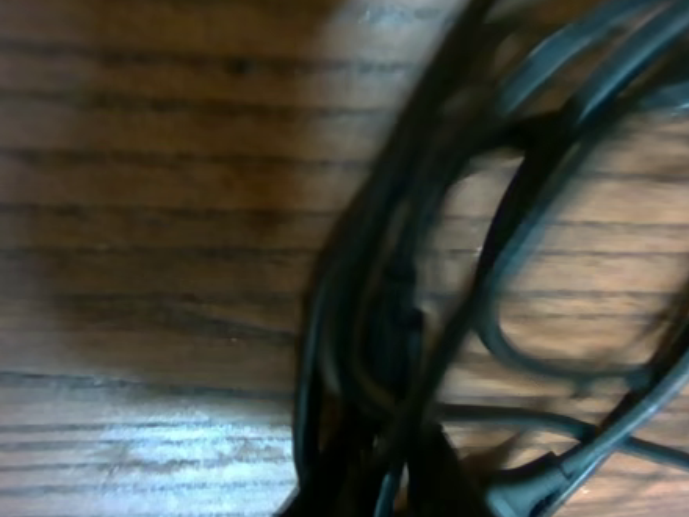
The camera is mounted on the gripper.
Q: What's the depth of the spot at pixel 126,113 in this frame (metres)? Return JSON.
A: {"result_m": 0.070}
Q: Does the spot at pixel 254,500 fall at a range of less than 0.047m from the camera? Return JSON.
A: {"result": false}
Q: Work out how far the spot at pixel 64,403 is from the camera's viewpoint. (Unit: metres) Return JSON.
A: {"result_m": 0.086}
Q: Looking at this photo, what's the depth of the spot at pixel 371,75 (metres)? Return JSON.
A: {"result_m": 0.072}
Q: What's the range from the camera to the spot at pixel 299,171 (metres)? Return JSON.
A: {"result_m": 0.076}
